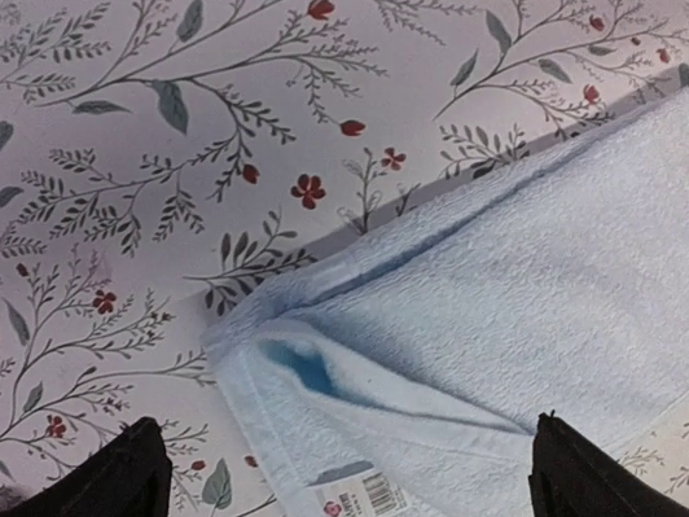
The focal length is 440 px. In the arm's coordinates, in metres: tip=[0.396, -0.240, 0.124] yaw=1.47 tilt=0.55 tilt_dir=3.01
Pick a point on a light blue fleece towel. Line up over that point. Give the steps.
Light blue fleece towel: pixel (587, 279)
Spot straight below the gripper: (346, 368)
Error right in the image ~ 0.122 m
Error up in the image ~ 0.034 m
Image right, in the arm's axes = (cos(yaw), sin(yaw)) = (cos(1.47), sin(1.47)) = (0.101, 0.995)
Image up, in the arm's axes = (-sin(yaw), cos(yaw)) = (-0.995, 0.101)
Move = error right * image right + error up * image up = 0.122 * (0.101, 0.995) + 0.034 * (-0.995, 0.101) = (-0.022, 0.125) m
Goal = tip + move = (0.396, -0.240) + (-0.022, 0.125) = (0.374, -0.115) m
Length of the move = sqrt((-0.022)**2 + 0.125**2) = 0.127 m
Lined up to begin with (within 0.02 m)? 0.127 >= 0.02, so no
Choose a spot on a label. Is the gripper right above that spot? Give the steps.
Label: pixel (365, 499)
Spot straight below the gripper: (346, 368)
Error right in the image ~ 0.010 m
Error up in the image ~ -0.076 m
Image right, in the arm's axes = (cos(yaw), sin(yaw)) = (cos(1.47), sin(1.47)) = (0.101, 0.995)
Image up, in the arm's axes = (-sin(yaw), cos(yaw)) = (-0.995, 0.101)
Move = error right * image right + error up * image up = 0.010 * (0.101, 0.995) + (-0.076) * (-0.995, 0.101) = (0.077, 0.002) m
Goal = tip + move = (0.396, -0.240) + (0.077, 0.002) = (0.473, -0.238) m
Length of the move = sqrt(0.077**2 + 0.002**2) = 0.077 m
Lined up (within 0.02 m)? 0.077 >= 0.02, so no
